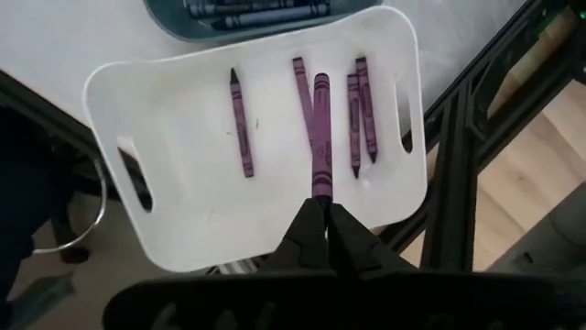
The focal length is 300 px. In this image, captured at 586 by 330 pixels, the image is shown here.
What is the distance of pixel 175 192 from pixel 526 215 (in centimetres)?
35.7

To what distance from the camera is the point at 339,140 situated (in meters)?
0.259

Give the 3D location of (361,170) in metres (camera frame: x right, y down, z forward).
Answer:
(0.060, 0.005, 0.269)

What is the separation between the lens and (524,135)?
28.6 centimetres

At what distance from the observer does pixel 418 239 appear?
0.932 feet

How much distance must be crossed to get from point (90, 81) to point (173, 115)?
3.41 inches

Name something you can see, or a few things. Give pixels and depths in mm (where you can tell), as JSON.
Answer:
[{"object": "purple crayon", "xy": [320, 128]}, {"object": "black frame rail", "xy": [458, 155], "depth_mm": 203}, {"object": "white tray", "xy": [174, 118], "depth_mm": 241}]

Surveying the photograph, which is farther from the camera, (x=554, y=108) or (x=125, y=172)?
(x=554, y=108)

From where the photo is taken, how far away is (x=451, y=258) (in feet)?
0.523

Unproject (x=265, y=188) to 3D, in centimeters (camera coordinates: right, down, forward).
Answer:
(-2.7, 2.1, 26.5)

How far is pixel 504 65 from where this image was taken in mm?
236

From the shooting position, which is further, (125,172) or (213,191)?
(213,191)

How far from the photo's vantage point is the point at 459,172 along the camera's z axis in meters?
0.195

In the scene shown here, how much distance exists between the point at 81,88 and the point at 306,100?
179 mm

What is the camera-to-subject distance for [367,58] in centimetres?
23.9

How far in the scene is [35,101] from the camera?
23.2 cm

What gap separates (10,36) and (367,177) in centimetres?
30.1
